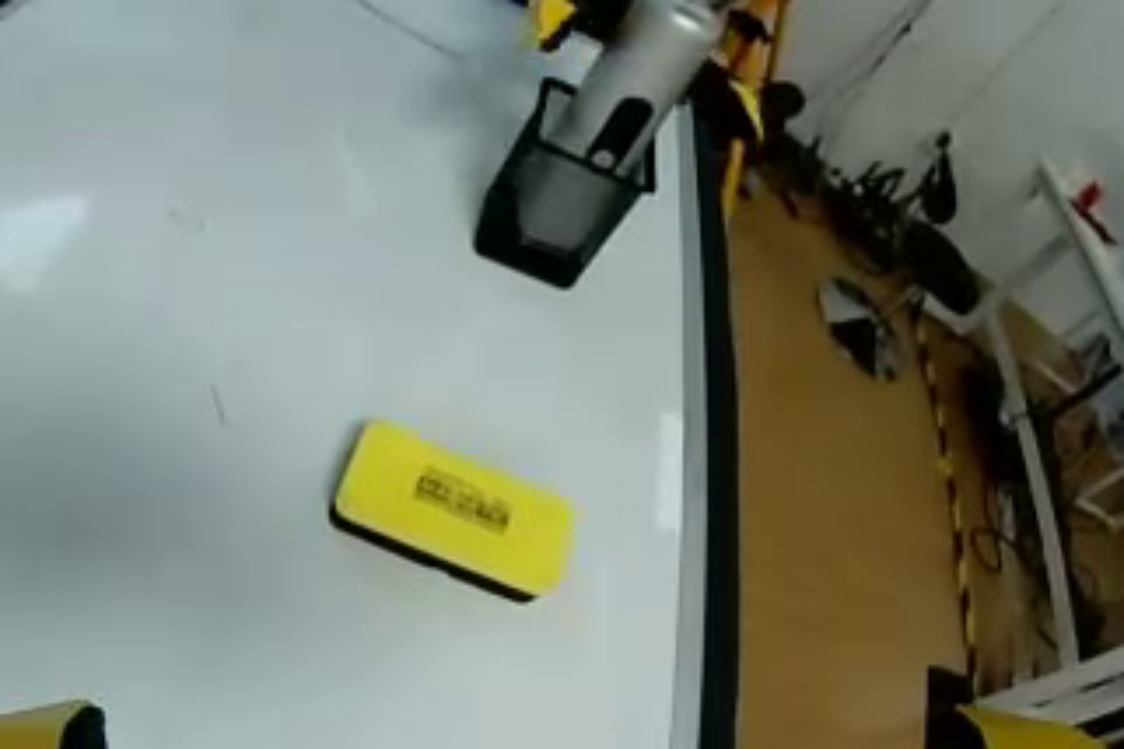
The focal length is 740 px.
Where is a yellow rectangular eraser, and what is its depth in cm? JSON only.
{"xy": [414, 498], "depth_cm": 32.8}
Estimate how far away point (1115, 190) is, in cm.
233.7
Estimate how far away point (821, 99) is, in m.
2.40
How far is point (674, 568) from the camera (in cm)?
39.7
